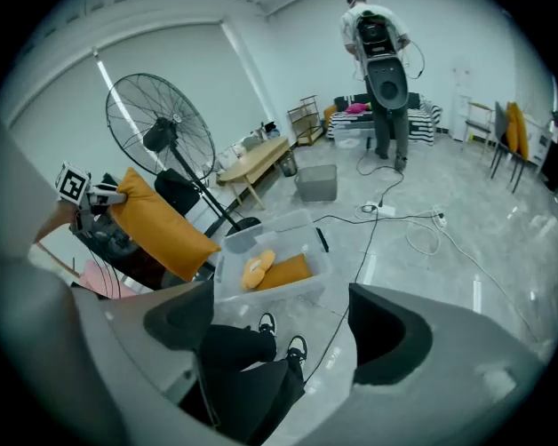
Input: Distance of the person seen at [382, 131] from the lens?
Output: 106 centimeters
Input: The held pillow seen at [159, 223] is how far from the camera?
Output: 29 centimeters
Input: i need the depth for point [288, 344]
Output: 56 centimeters
